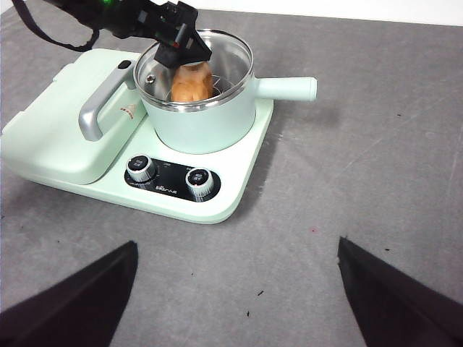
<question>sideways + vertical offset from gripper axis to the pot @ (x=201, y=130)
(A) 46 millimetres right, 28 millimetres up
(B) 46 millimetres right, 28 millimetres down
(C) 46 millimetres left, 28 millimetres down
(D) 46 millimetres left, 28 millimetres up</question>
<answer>(C)</answer>
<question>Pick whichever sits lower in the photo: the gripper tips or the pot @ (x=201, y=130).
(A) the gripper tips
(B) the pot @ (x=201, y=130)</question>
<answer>(A)</answer>
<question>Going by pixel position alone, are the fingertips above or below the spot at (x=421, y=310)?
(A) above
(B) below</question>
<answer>(A)</answer>
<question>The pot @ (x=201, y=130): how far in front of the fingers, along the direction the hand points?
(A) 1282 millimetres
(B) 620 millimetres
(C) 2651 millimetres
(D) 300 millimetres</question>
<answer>(D)</answer>
